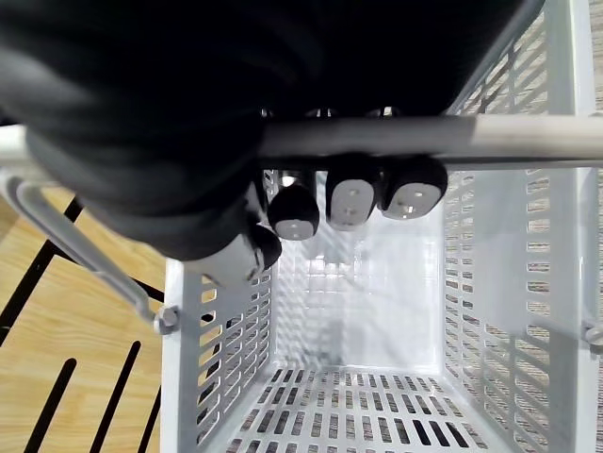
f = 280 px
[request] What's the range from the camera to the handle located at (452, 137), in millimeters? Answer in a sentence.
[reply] The camera sees the handle located at (452, 137) at a depth of 72 millimeters.
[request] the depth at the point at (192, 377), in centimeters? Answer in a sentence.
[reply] From the lens, the point at (192, 377) is about 19.6 centimeters away.
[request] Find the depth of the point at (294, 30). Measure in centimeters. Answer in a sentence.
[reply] In this image, the depth of the point at (294, 30) is roughly 5.1 centimeters.
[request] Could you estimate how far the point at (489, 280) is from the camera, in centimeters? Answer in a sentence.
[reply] The point at (489, 280) is at a depth of 24.4 centimeters.
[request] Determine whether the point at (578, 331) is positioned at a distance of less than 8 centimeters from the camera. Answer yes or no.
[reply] No.
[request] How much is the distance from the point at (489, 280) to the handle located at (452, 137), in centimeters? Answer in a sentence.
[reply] Measured point to point, the point at (489, 280) and the handle located at (452, 137) are 22.2 centimeters apart.
